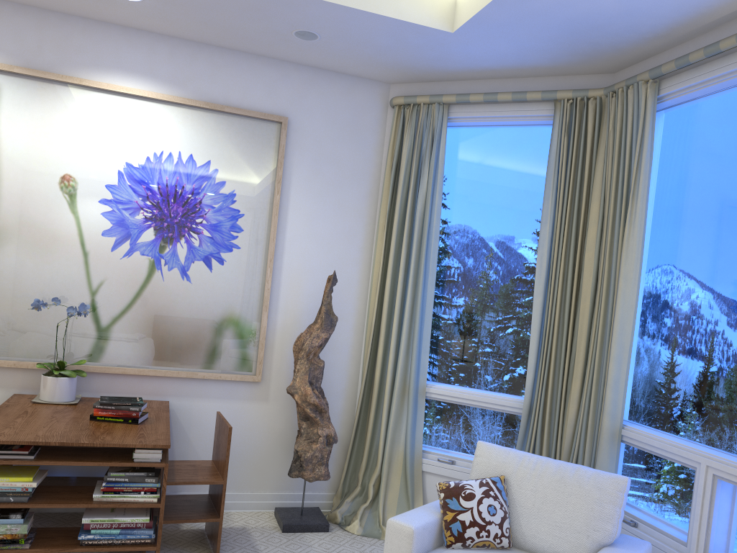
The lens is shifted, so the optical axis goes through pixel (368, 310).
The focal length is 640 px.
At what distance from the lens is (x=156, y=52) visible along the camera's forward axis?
329 cm

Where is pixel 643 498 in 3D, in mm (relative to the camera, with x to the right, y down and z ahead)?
(1182, 808, 2743)

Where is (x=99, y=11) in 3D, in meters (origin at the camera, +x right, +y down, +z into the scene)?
(-1.30, -1.45, 3.09)

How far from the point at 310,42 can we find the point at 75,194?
1.40m

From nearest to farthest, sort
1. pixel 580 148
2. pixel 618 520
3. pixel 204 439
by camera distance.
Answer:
pixel 618 520
pixel 580 148
pixel 204 439

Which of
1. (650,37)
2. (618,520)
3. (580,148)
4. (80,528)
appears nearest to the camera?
(618,520)

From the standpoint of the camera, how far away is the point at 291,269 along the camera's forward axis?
3572 millimetres

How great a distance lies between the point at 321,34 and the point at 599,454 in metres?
2.37

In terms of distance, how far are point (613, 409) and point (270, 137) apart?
2237mm

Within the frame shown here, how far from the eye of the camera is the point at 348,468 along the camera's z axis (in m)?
3.69

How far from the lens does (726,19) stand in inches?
98.2

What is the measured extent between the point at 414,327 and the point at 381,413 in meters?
0.54

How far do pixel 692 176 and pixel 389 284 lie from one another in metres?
1.58

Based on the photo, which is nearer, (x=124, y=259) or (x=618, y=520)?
(x=618, y=520)

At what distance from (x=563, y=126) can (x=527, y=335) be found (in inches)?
42.8

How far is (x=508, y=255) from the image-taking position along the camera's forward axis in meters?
3.45

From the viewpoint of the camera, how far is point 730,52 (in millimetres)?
2502

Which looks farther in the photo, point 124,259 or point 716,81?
point 124,259

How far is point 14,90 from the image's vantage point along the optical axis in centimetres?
310

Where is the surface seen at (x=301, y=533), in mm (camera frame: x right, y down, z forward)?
(-348, 1165, 3328)

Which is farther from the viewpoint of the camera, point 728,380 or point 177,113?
point 177,113

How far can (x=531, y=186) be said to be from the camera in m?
3.40

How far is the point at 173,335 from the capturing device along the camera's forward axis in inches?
134
